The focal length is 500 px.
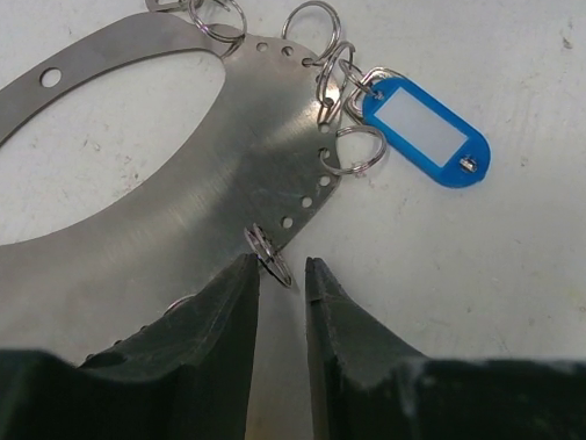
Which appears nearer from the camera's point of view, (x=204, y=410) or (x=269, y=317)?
(x=204, y=410)

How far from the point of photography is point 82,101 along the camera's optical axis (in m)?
0.190

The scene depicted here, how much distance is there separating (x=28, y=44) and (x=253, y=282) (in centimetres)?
14.7

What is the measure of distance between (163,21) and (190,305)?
13.6 centimetres

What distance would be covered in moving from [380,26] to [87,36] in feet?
0.376

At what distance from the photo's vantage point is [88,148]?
18.5cm

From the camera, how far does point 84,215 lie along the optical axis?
17.7cm

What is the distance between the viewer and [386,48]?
184 millimetres

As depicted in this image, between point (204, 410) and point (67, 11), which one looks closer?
point (204, 410)

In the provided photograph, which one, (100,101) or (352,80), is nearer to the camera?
(352,80)

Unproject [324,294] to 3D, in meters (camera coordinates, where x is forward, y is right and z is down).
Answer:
(0.110, 0.007, 0.016)

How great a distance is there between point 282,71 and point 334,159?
0.040m

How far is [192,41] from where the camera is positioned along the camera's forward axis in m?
0.192

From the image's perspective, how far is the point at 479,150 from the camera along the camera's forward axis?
0.167 m

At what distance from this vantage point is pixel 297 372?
15.6 centimetres

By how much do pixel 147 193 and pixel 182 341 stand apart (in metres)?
0.103

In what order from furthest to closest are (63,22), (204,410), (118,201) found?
(63,22)
(118,201)
(204,410)

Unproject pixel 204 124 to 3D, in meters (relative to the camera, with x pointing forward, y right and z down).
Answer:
(0.181, -0.032, -0.034)

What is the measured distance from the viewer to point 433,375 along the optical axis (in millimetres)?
33

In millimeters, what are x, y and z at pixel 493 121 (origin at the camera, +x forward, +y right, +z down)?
(172, 70, -34)

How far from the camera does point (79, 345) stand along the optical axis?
165 millimetres

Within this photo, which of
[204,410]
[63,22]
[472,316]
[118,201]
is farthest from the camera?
[63,22]

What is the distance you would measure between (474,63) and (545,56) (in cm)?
2.6
